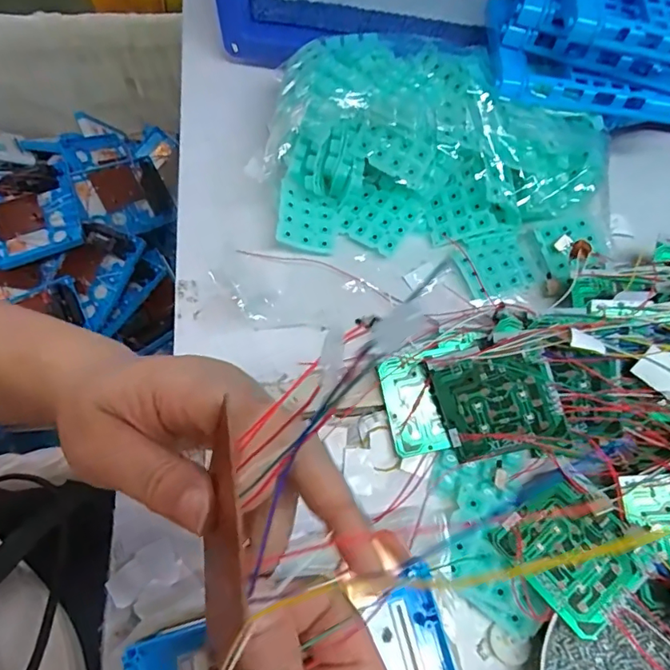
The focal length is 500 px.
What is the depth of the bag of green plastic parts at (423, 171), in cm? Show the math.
Endpoints: (265, 166), (607, 166)
Actual size ≈ 27.0 cm
Size in the image = 607 - 265 = 342 px
Depth = focal length · actual size / size in the image = 500 · 27.0 / 342 = 39.5 cm
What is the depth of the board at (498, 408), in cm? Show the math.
Endpoints: (438, 413), (558, 396)
Actual size ≈ 7.9 cm
Size in the image = √((558 - 438)² + (413 - 396)²) = 121 px
Depth = focal length · actual size / size in the image = 500 · 7.9 / 121 = 32.6 cm
